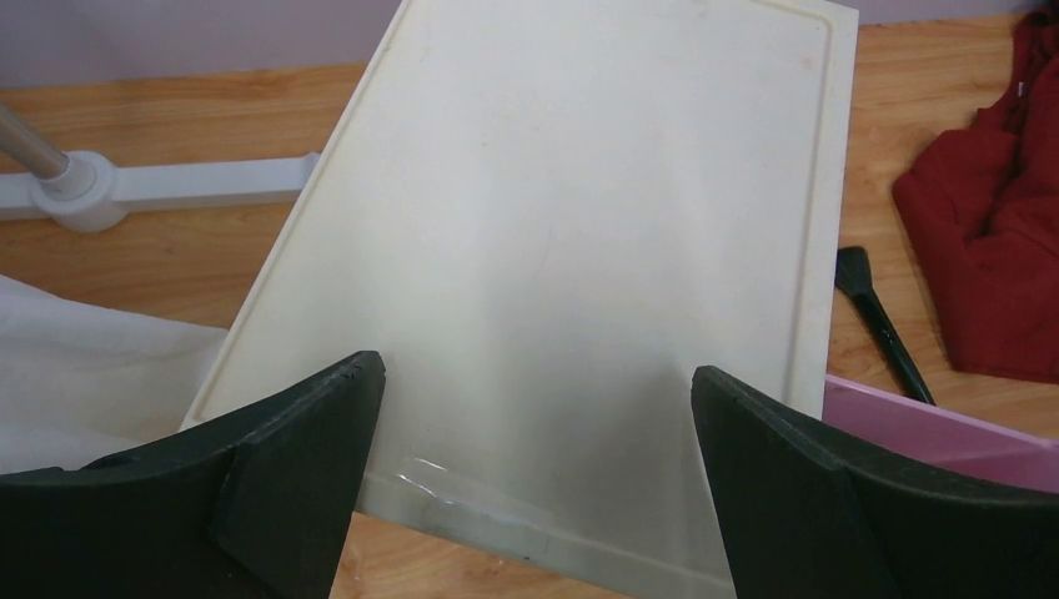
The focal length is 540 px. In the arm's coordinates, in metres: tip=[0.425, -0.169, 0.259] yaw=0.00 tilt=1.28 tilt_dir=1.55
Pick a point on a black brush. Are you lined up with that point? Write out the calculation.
Black brush: at (854, 267)
Spot straight below the gripper: (535, 377)
Gap right in the image ≈ 0.268 m
Gap up in the image ≈ 0.161 m
Image right, in the arm's axes = (cos(yaw), sin(yaw)) = (cos(0.00), sin(0.00)) = (1.000, 0.000)
Image up, in the arm's axes = (-sin(yaw), cos(yaw)) = (0.000, 1.000)
Move = gap right * image right + gap up * image up = 0.268 * (1.000, 0.000) + 0.161 * (0.000, 1.000) = (0.268, 0.161) m
New position = tip + move = (0.425, -0.169) + (0.268, 0.161) = (0.693, -0.008) m
Length of the move = sqrt(0.268^2 + 0.161^2) = 0.313 m
Lined up (within 0.02 m)? 0.313 >= 0.02, so no
